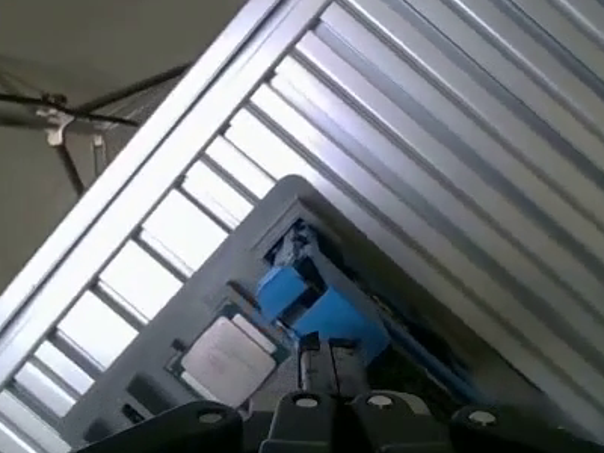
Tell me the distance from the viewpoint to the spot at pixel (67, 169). The depth is 107.0 centimeters.
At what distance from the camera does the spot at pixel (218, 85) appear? The depth is 33.8 centimeters.
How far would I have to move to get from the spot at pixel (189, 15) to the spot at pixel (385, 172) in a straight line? Around 83.7 centimeters.
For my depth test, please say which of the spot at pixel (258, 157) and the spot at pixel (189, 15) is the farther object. The spot at pixel (189, 15) sits farther back.
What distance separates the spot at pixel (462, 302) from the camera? Roughly 35.2 centimeters.
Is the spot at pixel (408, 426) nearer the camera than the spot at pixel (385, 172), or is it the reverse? The spot at pixel (408, 426), it seems.
